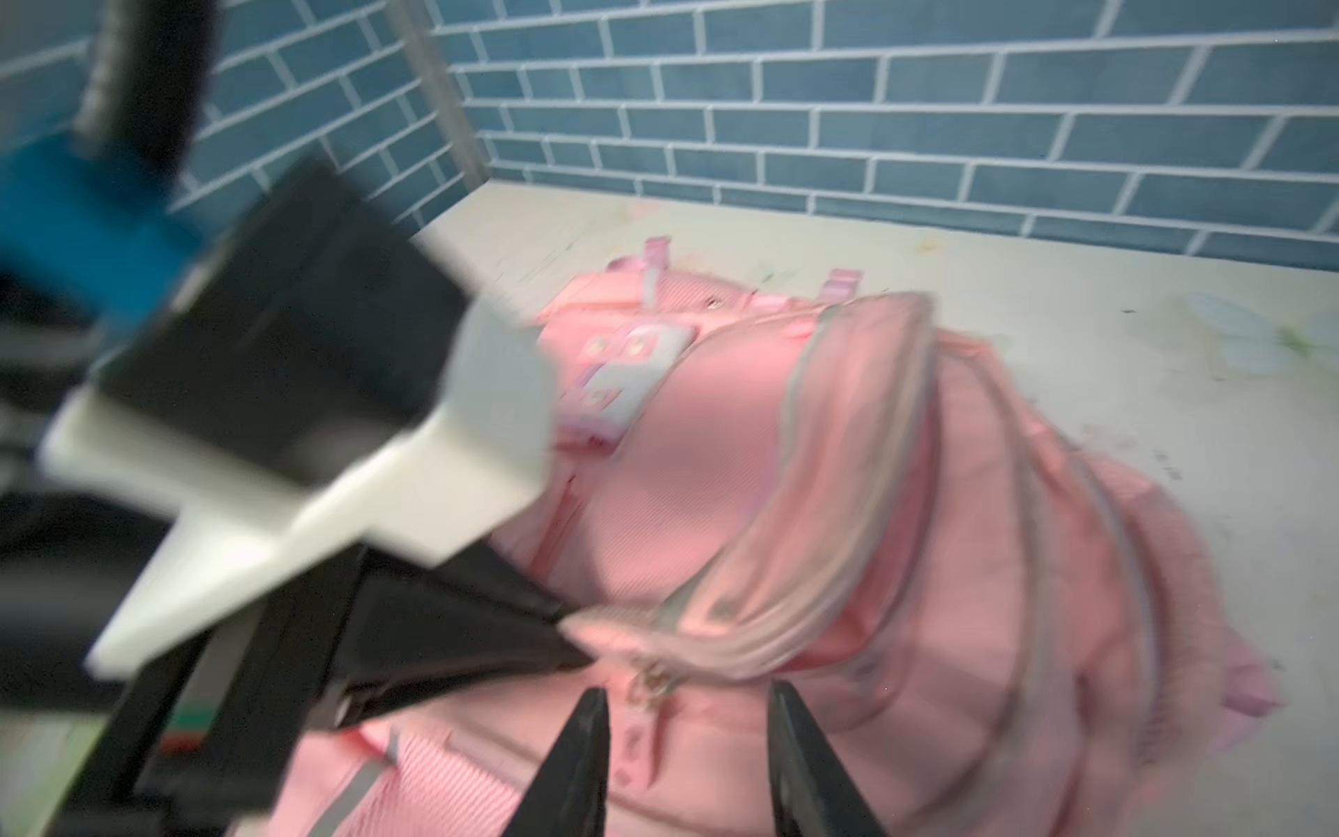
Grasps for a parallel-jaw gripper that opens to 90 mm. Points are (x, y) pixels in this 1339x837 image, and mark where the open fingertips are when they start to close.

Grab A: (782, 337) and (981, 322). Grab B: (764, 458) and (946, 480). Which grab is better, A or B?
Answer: B

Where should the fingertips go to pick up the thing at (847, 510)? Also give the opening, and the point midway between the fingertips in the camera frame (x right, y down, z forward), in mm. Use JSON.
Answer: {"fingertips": [[752, 443], [963, 485]], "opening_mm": 76, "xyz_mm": [60, 8, 173]}

